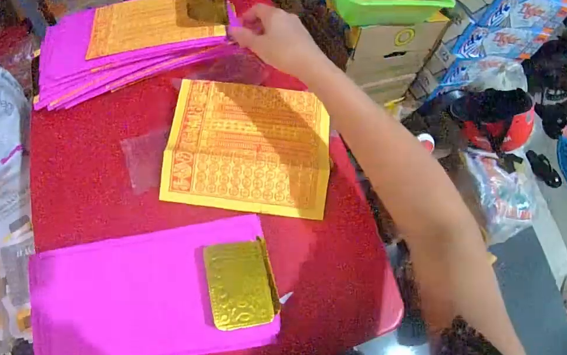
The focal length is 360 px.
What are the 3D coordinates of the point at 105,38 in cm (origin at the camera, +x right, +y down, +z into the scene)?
(-26.0, -22.0, 46.7)

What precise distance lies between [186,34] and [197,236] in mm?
286

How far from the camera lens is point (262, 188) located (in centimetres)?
44.1

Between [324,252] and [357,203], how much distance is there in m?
0.078

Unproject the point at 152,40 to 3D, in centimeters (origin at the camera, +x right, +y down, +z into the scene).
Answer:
(-18.3, -20.3, 46.9)

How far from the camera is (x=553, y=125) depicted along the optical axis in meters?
1.380

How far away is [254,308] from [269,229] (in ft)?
0.334

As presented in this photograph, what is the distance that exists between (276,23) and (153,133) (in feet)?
0.696

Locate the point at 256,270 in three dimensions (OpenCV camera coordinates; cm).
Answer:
(-2.9, 10.1, 38.4)

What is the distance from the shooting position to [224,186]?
0.437 m

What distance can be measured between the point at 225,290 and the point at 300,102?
267 millimetres

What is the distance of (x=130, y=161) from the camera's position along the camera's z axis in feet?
1.454

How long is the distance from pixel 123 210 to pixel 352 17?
540mm

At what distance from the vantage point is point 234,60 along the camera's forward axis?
49.8 centimetres

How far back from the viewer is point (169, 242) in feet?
1.312

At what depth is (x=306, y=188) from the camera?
444mm

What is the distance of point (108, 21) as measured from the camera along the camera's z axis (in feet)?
1.570

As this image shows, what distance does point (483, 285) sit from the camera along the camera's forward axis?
0.281 metres
